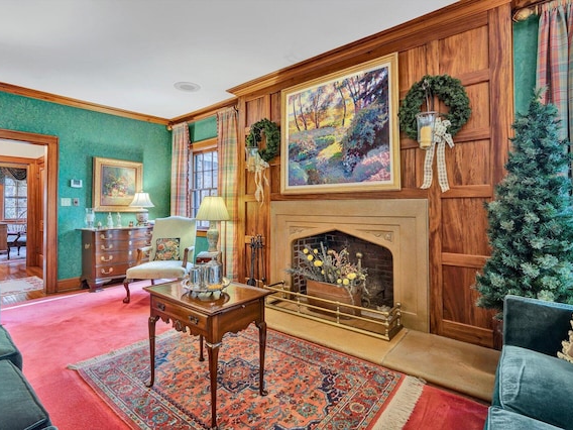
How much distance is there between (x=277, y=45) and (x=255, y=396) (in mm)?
3157

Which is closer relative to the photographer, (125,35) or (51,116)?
(125,35)

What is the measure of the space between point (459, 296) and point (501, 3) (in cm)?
243

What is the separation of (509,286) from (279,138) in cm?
282

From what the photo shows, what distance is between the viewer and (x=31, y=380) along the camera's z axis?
7.14 ft

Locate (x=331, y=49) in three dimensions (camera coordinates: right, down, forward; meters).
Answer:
(0.49, -1.78, 3.23)

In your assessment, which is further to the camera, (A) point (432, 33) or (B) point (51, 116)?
(B) point (51, 116)

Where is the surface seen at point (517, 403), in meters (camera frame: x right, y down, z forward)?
(0.93, 0.76, 1.19)

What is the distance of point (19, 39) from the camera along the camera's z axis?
3.02m

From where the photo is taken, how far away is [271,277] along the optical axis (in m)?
3.90

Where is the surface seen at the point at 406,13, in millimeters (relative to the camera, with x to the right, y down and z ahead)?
(1050, -1763, 2613)

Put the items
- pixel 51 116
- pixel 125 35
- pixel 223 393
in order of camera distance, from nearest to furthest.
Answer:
pixel 223 393, pixel 125 35, pixel 51 116

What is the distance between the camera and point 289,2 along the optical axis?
2.47m

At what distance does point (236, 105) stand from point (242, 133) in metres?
0.63

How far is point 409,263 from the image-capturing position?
282cm

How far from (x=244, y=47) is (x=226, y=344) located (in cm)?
294

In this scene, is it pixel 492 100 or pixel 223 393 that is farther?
pixel 492 100

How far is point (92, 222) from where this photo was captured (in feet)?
15.6

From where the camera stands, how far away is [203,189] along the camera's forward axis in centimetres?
550

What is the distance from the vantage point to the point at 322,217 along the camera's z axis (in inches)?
135

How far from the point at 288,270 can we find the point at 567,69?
3009 mm

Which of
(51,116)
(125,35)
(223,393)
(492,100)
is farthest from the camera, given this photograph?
(51,116)

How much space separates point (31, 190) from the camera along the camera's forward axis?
6.54m
